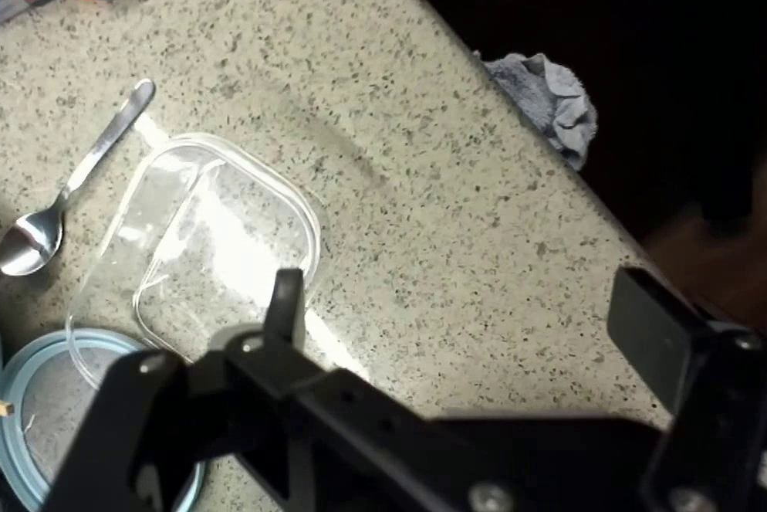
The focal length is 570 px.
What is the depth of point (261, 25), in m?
0.382
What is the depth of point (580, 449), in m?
0.092
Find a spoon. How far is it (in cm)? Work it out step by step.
Position in the image: (31, 240)
Edge pixels: (6, 273), (154, 88)
Apparent size = √((154 − 6)² + (273 − 88)²) = 237 px
Actual size ≈ 18.3 cm
Distance from the camera = focal length × actual size ÷ apparent size = 570 × 18.3 ÷ 237 = 44.0 cm
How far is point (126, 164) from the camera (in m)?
0.422
